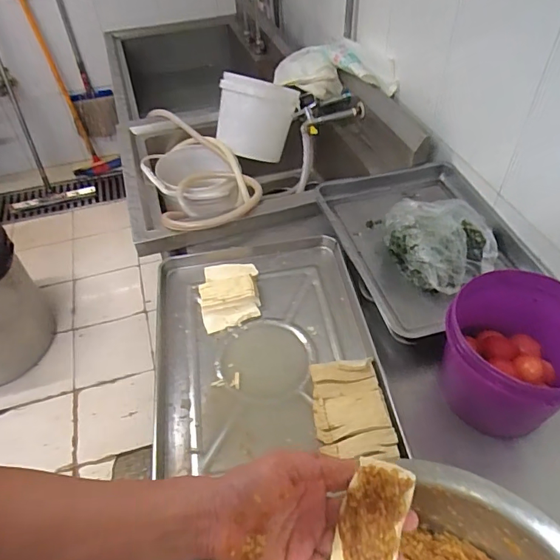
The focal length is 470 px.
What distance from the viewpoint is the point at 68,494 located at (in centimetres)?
40.5

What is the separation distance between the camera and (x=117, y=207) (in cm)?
217.2

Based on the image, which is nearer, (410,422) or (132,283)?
(410,422)

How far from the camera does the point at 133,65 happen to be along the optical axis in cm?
185.7

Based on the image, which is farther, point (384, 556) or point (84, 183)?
point (84, 183)

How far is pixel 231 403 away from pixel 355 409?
0.225 meters

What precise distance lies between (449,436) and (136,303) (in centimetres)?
136.5

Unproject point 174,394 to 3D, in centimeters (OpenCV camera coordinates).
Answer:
(-19.8, 21.3, 87.5)

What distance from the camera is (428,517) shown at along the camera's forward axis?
0.655 metres

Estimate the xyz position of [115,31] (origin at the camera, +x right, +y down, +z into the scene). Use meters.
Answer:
(-0.620, -0.937, 1.771)

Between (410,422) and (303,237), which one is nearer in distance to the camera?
(410,422)

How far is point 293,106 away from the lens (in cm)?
131.8

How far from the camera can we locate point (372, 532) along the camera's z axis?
0.406 m

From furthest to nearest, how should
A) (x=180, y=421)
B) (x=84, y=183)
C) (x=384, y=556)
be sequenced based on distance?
(x=84, y=183) > (x=180, y=421) > (x=384, y=556)

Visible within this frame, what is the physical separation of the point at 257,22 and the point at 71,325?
1326 millimetres

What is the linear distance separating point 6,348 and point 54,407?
25.5 centimetres

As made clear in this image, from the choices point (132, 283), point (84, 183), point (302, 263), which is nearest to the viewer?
point (302, 263)

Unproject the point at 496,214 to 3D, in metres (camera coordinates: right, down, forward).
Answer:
(0.489, -0.147, 1.059)

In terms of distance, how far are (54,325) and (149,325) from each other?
39.1 cm

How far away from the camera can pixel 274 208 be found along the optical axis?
1.170m

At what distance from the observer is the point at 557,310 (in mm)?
784

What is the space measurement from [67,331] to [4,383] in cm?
27.8

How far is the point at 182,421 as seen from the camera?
0.830 metres
